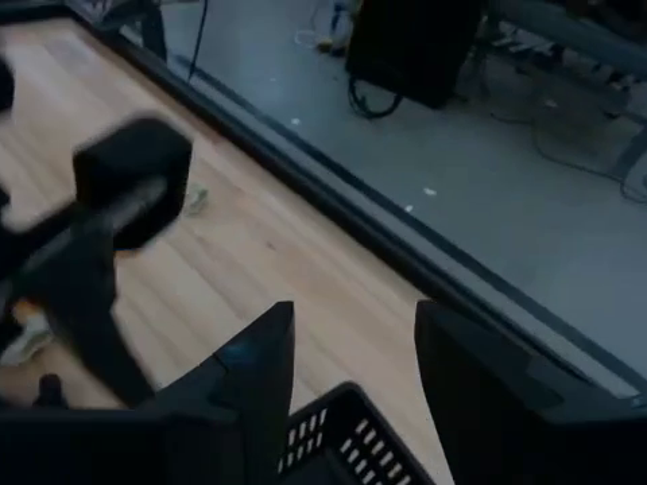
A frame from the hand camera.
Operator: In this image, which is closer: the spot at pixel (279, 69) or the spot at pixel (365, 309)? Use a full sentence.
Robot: Between the spot at pixel (279, 69) and the spot at pixel (365, 309), the one more in the foreground is the spot at pixel (365, 309).
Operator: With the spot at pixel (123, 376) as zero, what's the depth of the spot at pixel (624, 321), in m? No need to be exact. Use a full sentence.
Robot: The difference in camera distance, the spot at pixel (624, 321) minus the spot at pixel (123, 376), is 1.4 m.
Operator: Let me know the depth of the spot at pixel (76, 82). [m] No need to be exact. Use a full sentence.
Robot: From the lens, the spot at pixel (76, 82) is about 0.5 m away.
